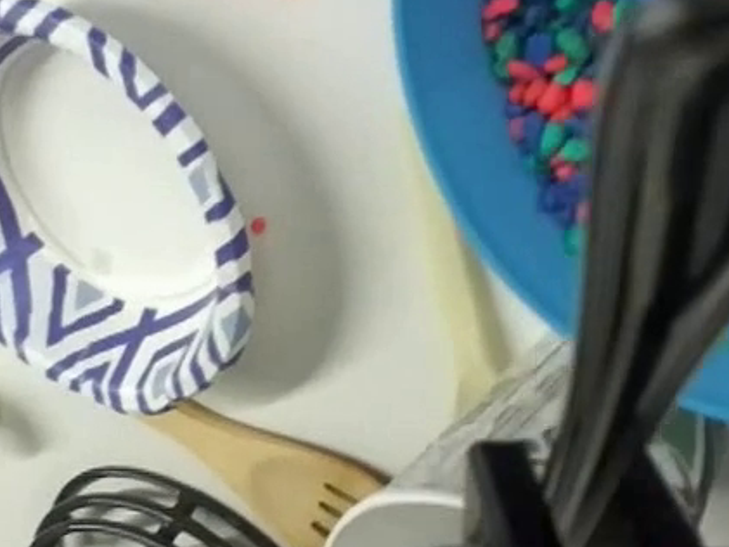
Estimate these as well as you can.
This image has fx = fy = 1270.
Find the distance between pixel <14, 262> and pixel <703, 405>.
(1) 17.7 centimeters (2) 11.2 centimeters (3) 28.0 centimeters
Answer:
(3) 28.0 centimeters
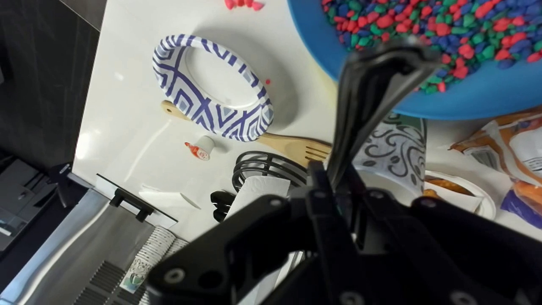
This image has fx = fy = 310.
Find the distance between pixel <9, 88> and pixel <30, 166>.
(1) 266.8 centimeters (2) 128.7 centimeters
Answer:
(1) 266.8 centimeters
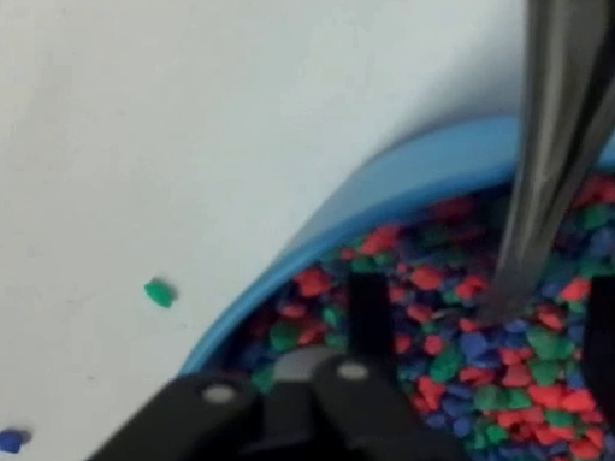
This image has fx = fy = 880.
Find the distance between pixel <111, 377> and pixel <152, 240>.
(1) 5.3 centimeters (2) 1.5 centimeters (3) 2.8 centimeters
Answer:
(1) 5.3 centimeters
